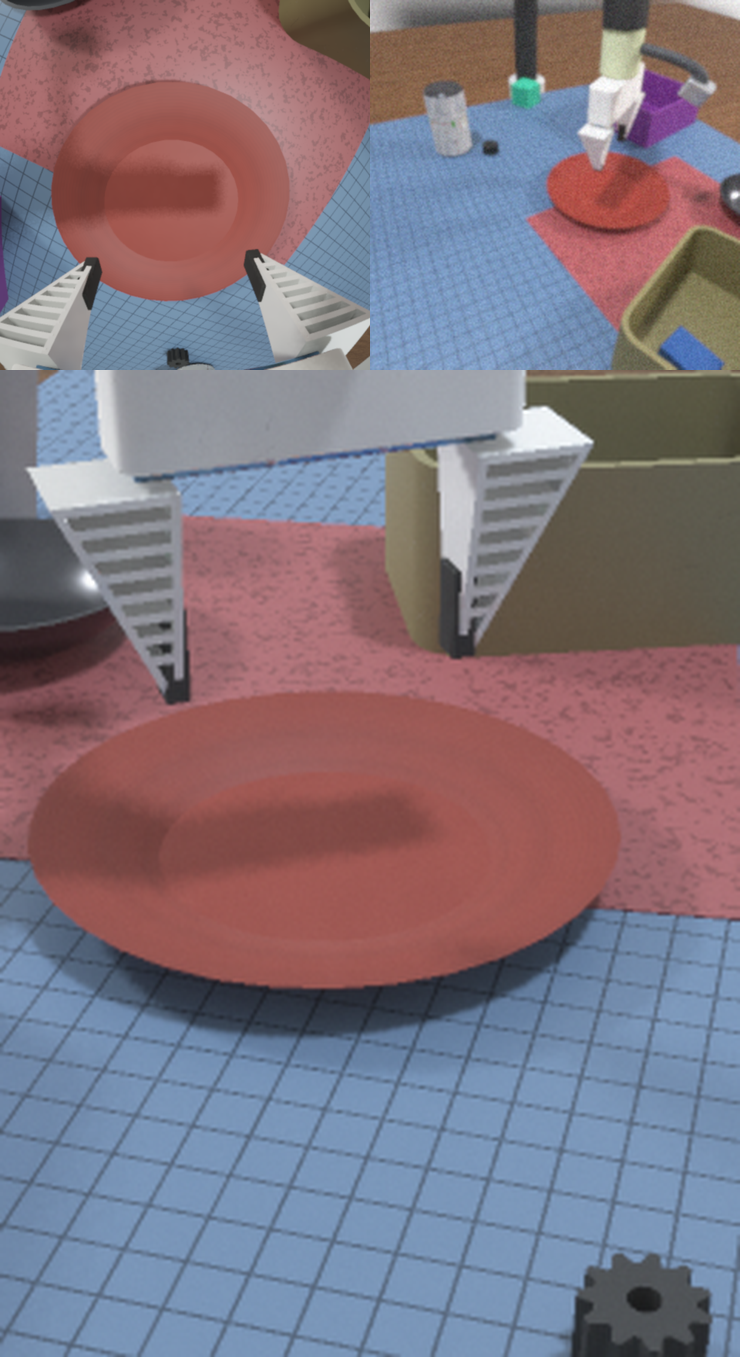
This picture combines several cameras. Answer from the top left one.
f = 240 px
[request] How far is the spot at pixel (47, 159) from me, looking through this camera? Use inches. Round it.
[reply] 7
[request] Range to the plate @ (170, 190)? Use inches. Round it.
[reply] 8
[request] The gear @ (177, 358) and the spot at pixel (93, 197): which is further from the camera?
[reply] gear @ (177, 358)
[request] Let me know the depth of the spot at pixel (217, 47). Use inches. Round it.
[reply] 6
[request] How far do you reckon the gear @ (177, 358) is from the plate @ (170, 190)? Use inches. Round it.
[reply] 9
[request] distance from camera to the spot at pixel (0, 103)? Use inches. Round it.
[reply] 6
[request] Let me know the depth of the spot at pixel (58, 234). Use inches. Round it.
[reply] 8
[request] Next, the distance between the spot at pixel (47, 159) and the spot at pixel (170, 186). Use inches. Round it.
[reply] 4
